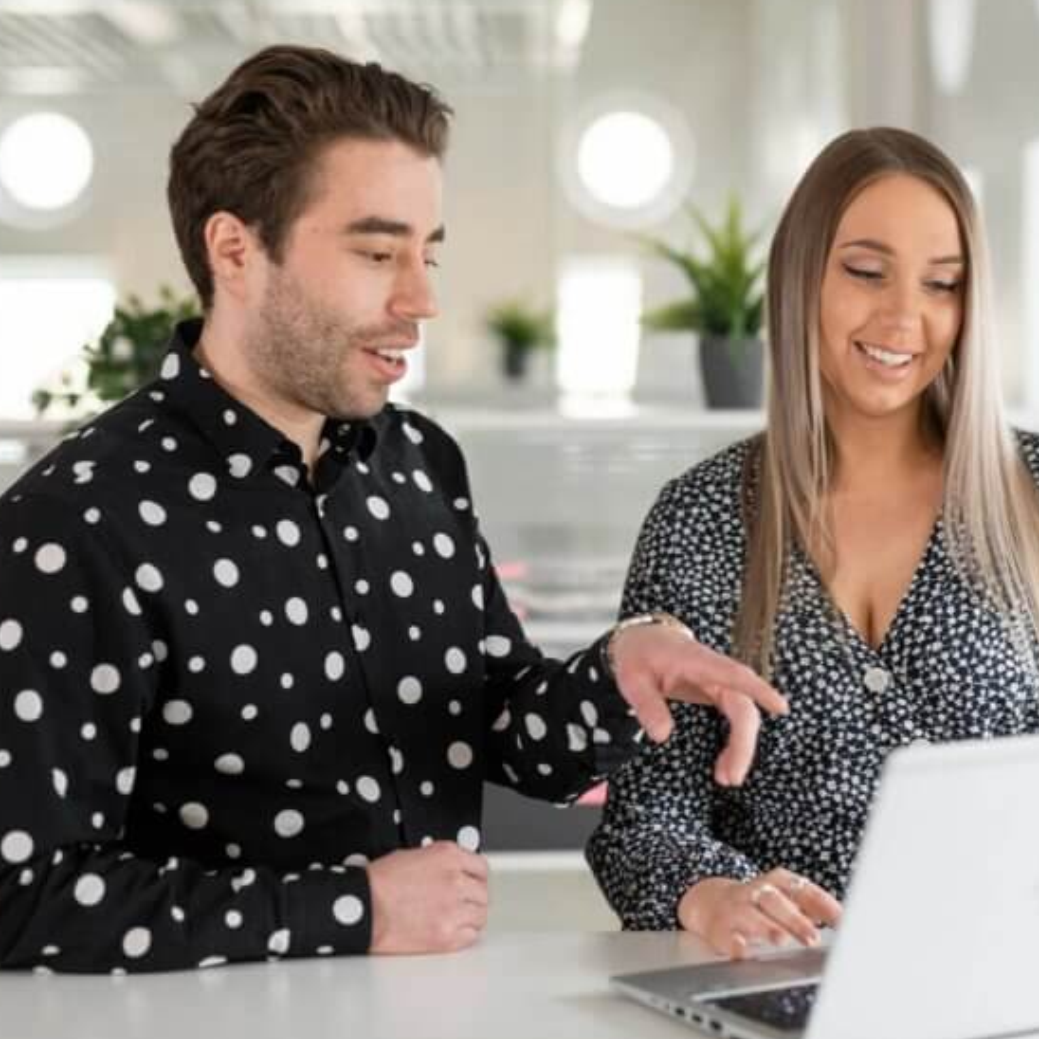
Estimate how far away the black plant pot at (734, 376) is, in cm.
403.5
